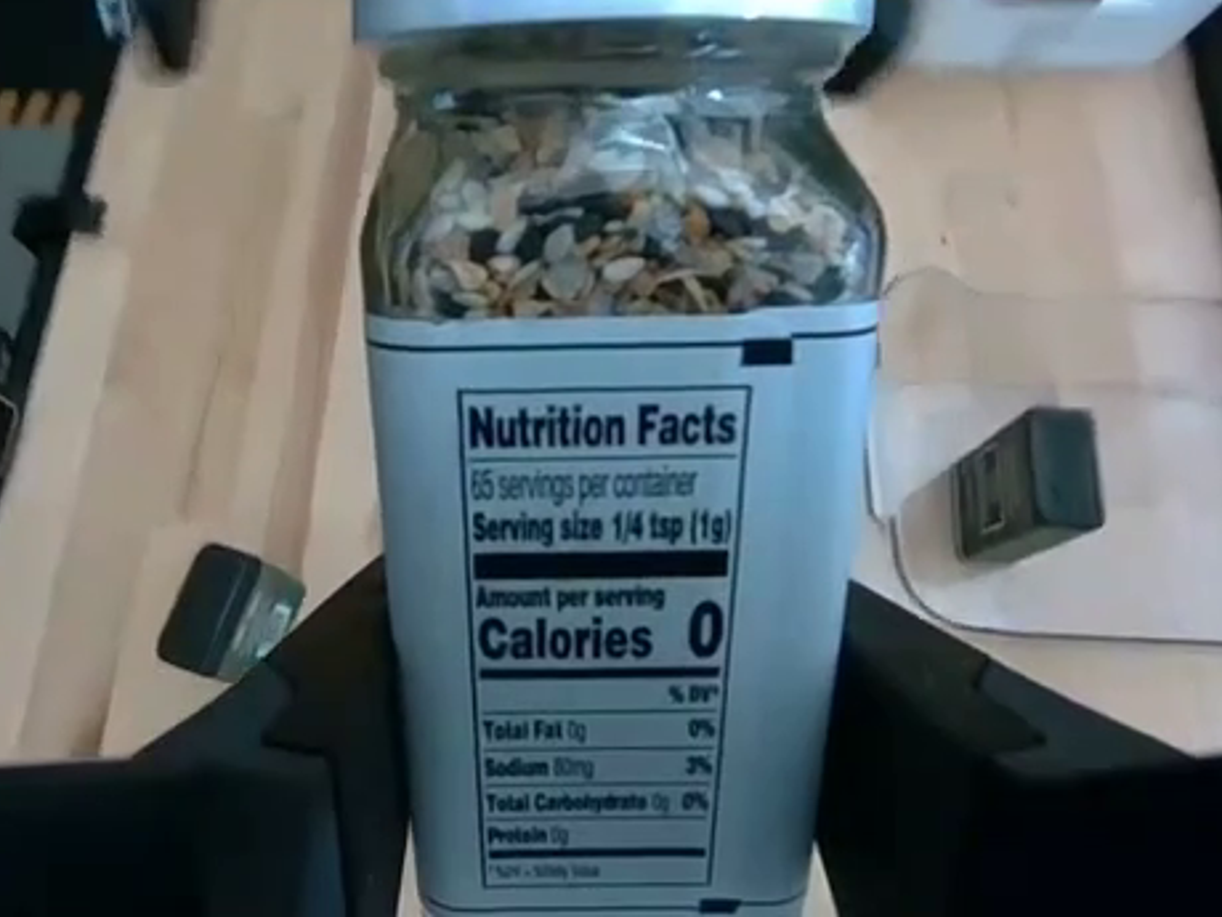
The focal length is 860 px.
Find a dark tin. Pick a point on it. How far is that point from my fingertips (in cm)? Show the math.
Where the fingertips would meet: at (603, 589), depth ≈ 10.9 cm
Dark tin: at (1021, 479), depth ≈ 40.0 cm
Ahead = object depth - fingertip depth = 40.0 - 10.9 = 29.1 cm
Right of the fingertips ≈ 22.4 cm
Down from the fingertips ≈ -0.1 cm
Straight-line distance = √(ahead² + right² + down²) = √(29.1² + 22.4² + (-0.1)²) = 36.7 cm
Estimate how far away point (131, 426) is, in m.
0.51
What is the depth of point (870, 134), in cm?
55.8
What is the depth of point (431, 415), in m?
0.07
